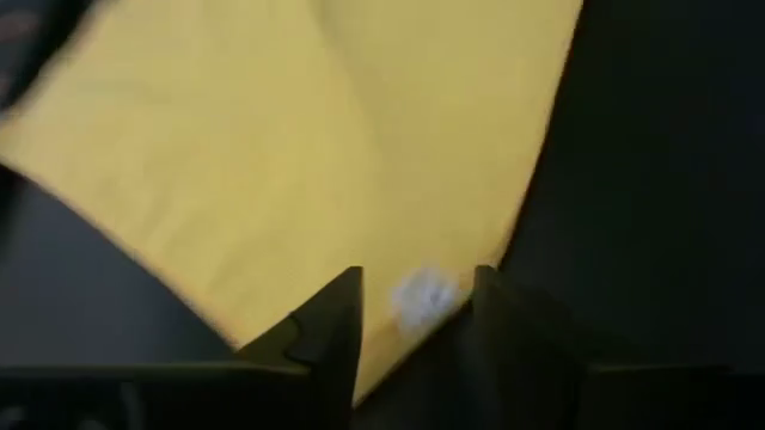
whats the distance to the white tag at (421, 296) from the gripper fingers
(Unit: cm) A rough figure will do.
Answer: 4 centimeters
